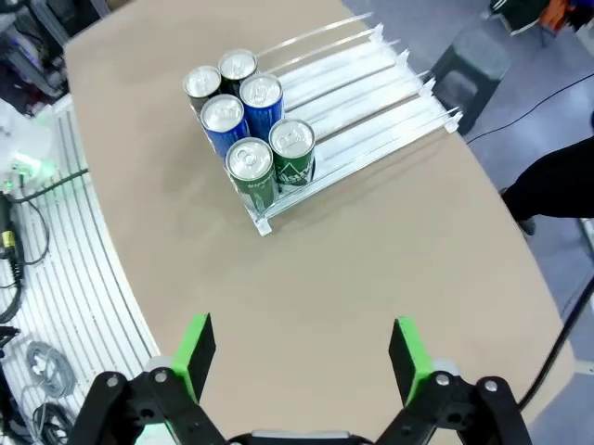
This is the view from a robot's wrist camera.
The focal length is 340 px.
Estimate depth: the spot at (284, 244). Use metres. 0.482 m
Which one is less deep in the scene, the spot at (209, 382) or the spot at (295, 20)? the spot at (209, 382)
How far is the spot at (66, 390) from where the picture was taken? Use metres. 0.542 m
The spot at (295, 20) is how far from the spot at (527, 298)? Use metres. 0.666 m
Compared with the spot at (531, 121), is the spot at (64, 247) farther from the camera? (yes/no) no
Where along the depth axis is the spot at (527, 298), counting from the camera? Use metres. 0.453 m
